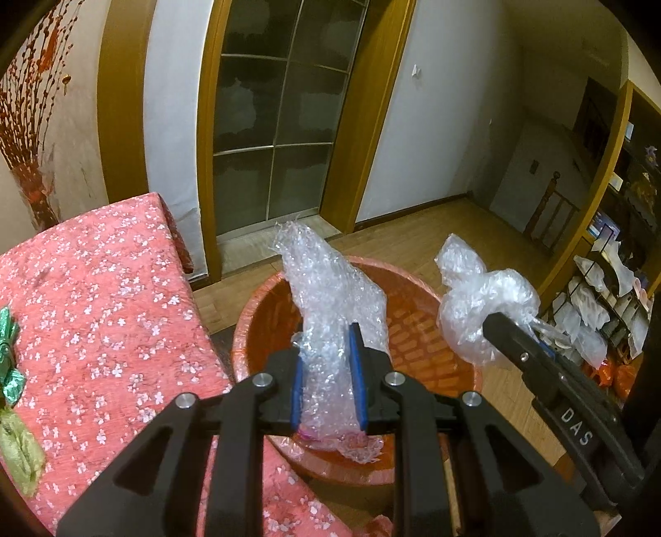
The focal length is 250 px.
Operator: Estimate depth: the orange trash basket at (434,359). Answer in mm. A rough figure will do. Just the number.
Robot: 320
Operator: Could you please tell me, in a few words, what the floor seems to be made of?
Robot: Wood or wood-look planks
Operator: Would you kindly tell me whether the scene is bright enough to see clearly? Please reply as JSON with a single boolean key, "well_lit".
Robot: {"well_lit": true}
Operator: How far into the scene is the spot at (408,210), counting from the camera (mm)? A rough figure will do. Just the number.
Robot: 2177
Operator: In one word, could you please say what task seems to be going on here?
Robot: Tidying
